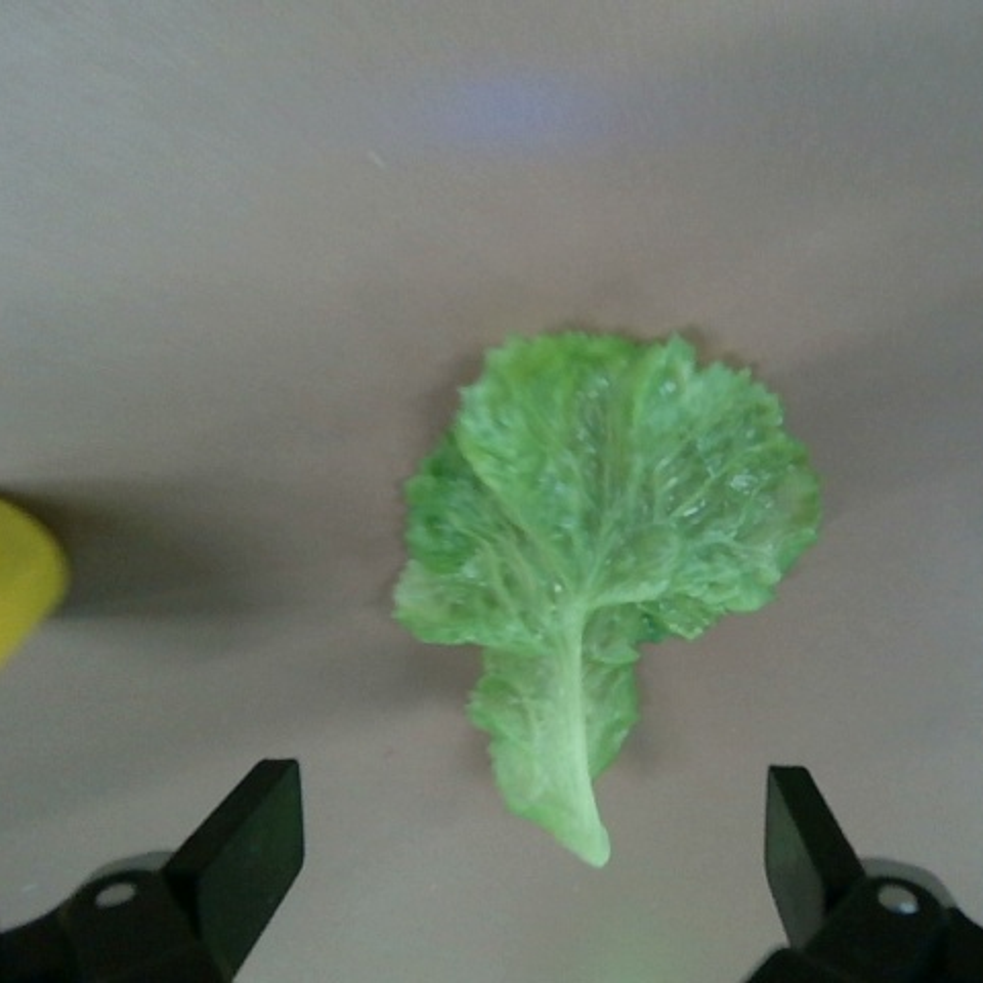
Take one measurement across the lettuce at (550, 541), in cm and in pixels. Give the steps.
Physical size ≈ 10.1 cm
Opposite edges: (427, 461), (697, 636)
Size in pixels = √((697 − 427)² + (636 − 461)²) = 322 px
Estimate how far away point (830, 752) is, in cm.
29.5
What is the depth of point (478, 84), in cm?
17.9
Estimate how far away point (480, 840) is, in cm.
30.7
